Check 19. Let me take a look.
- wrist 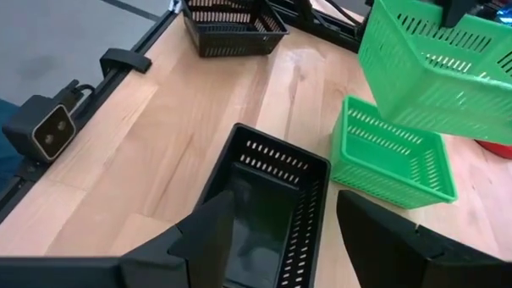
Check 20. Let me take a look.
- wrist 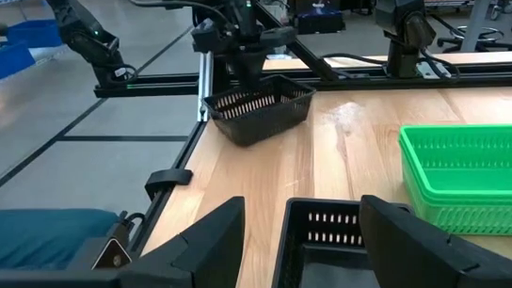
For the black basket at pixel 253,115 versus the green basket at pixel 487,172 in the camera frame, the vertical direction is up.
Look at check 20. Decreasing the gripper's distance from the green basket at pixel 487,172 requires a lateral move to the right.
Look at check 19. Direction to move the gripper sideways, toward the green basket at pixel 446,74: right.
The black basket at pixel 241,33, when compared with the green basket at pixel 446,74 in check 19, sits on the left.
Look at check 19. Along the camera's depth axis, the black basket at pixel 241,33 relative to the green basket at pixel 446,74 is farther.
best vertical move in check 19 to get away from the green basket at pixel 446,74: down
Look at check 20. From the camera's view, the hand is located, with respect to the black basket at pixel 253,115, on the right.
